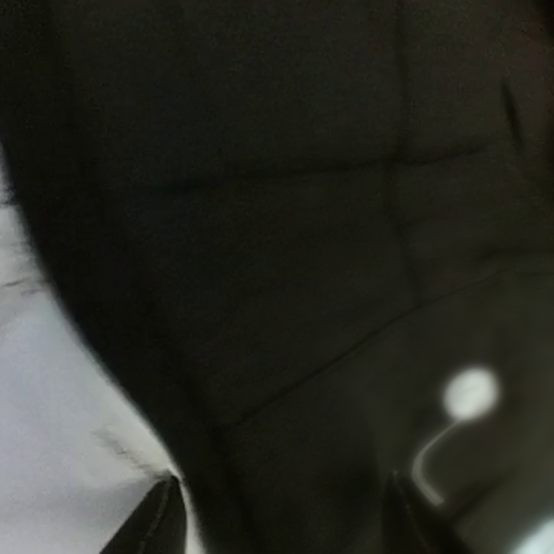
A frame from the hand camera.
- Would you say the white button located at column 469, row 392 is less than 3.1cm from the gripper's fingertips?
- no
